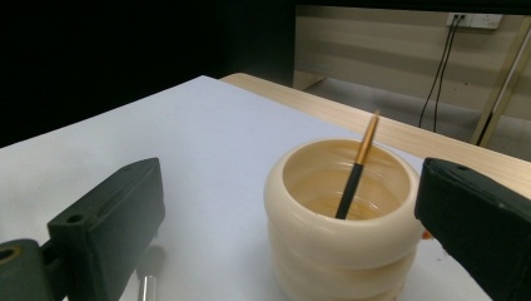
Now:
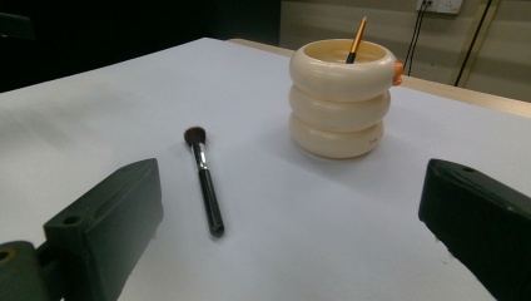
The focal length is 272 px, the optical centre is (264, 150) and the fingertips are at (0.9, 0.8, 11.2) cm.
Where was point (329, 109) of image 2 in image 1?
[320, 270]
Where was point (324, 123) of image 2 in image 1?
[313, 285]
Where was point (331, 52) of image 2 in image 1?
[329, 153]
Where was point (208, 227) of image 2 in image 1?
out of view
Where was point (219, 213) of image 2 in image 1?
out of view
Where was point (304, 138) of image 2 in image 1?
[290, 288]
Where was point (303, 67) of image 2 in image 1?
[280, 204]
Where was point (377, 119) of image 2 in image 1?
[395, 284]
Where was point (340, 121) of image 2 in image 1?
[335, 287]
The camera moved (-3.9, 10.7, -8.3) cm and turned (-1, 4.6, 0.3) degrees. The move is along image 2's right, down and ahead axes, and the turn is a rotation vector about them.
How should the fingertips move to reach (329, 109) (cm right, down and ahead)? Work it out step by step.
Same point in image 1: (320, 270)
Lens distortion: small
Without the rotation = (320, 270) rotated by (1, -4.6, -0.3) degrees = (298, 263)
Disparity in y = 263 - 109 = 154 px
Pixels from centre = 263 - 150 = 113 px
Depth = (focal length * move down - pixels from centre * move ahead) / disparity = (272 * 10.7 - 113 * (-8.3)) / 154 = (2910.4 - (-937.9)) / 154 = 3848.3 / 154 = 25.0 cm
Right of the camera = (x - centre x) * depth / focal length = (329 - 264) * 25.0 / 272 = 6.0 cm
Down from the camera = (y - centre y) * depth / focal length = (109 - 150) * 25.0 / 272 = -3.8 cm
From the fingertips = (right, down, depth) - fingertips = (6.0, -3.8, 25.0) - (0.9, 0.8, 11.2) = (5.1, -4.6, 13.8) cm
Is that point where the fingertips would close? no
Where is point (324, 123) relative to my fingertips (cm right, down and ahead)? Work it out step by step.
Same point in image 1: (313, 285)
Lens distortion: small
Without the rotation = (313, 285) rotated by (1, -4.6, -0.3) degrees = (291, 277)
Disparity in y = 277 - 123 = 154 px
Pixels from centre = 277 - 150 = 127 px
Depth = (focal length * move down - pixels from centre * move ahead) / disparity = (272 * 10.7 - 127 * (-8.3)) / 154 = (2910.4 - (-1054.1)) / 154 = 3964.5 / 154 = 25.7 cm
Right of the camera = (x - centre x) * depth / focal length = (324 - 264) * 25.7 / 272 = 5.7 cm
Down from the camera = (y - centre y) * depth / focal length = (123 - 150) * 25.7 / 272 = -2.6 cm
From the fingertips = (right, down, depth) - fingertips = (5.7, -2.6, 25.7) - (0.9, 0.8, 11.2) = (4.8, -3.4, 14.5) cm
Is that point where the fingertips would close? no
